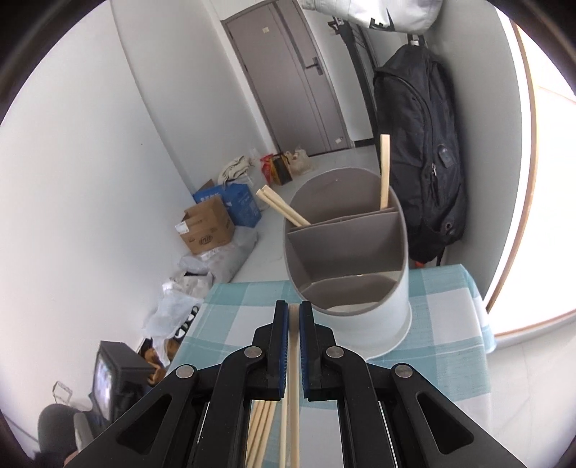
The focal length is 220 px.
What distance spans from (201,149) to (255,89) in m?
1.207

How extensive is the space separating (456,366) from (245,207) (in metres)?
1.375

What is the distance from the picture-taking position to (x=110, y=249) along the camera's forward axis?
0.776 metres

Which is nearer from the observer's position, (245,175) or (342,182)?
(342,182)

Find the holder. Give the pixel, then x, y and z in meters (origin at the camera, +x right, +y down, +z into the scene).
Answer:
(364,313), at (0.056, 0.050, 0.165)

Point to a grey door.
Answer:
(292,79)

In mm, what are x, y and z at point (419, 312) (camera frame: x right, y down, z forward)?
(157, 78, 239)

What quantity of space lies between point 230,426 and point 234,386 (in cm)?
1.6

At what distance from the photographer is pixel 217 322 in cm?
34.5

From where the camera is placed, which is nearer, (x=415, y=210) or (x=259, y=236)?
(x=415, y=210)

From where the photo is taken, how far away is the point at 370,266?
0.209 metres

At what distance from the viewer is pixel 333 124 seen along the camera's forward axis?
6.809 feet

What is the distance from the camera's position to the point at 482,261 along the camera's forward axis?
291 mm

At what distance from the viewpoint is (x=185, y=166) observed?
1268mm

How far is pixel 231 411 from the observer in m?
0.048

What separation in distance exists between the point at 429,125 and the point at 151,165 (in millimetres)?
1290

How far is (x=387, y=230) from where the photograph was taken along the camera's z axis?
0.599 feet

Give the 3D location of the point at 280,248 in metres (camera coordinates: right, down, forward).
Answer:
(-0.070, -0.007, 1.190)

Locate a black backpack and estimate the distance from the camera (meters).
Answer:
(421, 151), 0.289 meters

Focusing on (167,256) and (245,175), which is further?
(245,175)
